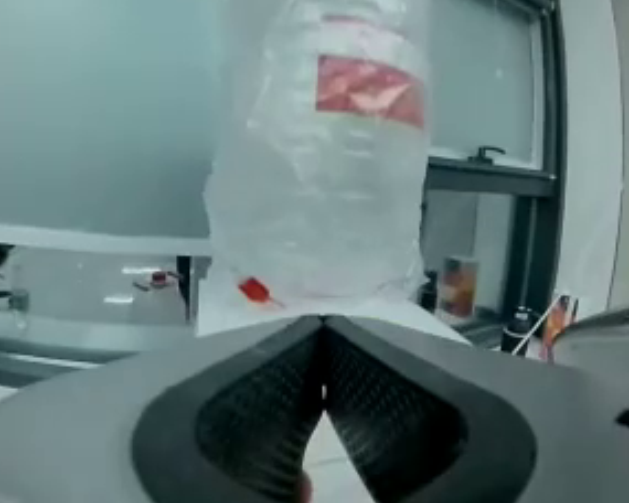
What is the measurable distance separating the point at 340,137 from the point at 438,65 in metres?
0.931

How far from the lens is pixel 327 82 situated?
0.894 feet

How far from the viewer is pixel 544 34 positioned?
1.045 meters

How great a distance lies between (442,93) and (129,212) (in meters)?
1.025

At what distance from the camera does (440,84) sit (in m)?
0.976

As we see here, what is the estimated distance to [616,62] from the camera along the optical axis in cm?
85.0

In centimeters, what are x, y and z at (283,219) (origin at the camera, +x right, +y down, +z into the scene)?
(-2.9, -2.9, 31.0)

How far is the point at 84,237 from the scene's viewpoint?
75.6 cm

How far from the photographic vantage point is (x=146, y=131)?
0.736m

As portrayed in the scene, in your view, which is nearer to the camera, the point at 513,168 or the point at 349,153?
the point at 349,153

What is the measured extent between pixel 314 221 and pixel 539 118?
135.8cm

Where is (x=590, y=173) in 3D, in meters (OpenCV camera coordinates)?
(1.072, -0.241, 1.053)

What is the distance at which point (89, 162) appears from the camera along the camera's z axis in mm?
710

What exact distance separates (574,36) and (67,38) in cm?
180.5

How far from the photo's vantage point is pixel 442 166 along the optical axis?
0.965 meters

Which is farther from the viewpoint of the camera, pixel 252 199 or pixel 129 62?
pixel 129 62

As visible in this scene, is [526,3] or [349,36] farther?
[526,3]

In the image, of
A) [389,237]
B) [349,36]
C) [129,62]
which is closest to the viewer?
[349,36]

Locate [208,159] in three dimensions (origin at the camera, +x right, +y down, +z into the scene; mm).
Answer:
(-274, -226, 807)

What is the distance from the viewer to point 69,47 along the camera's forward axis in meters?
0.607

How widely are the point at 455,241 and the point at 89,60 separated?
1.454m

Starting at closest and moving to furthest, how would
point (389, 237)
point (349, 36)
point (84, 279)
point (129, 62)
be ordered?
point (349, 36)
point (389, 237)
point (129, 62)
point (84, 279)

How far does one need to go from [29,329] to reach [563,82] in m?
2.092
